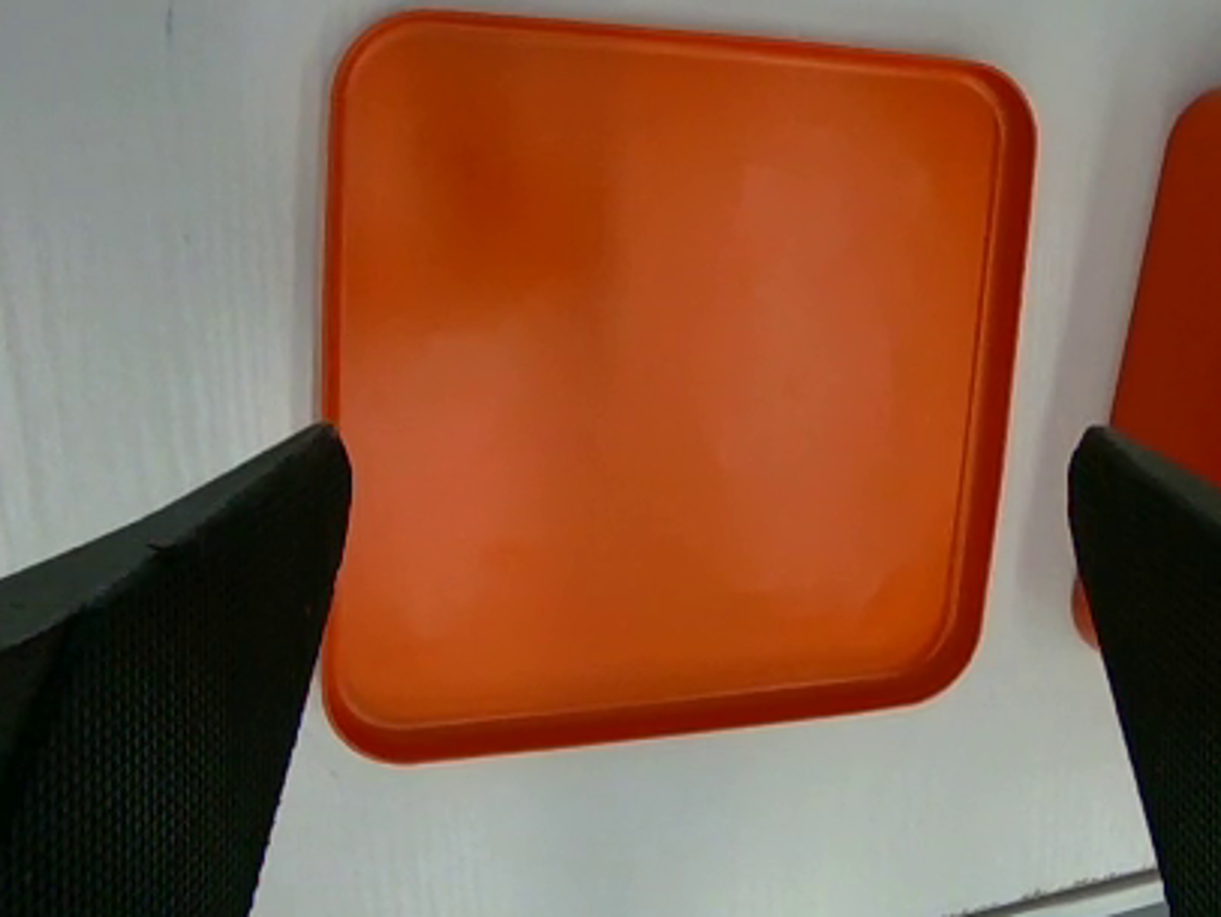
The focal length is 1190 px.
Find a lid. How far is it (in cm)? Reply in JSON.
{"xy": [675, 293], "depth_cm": 30.6}
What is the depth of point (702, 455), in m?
0.317
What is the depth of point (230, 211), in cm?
26.5
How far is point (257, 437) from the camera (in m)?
0.276
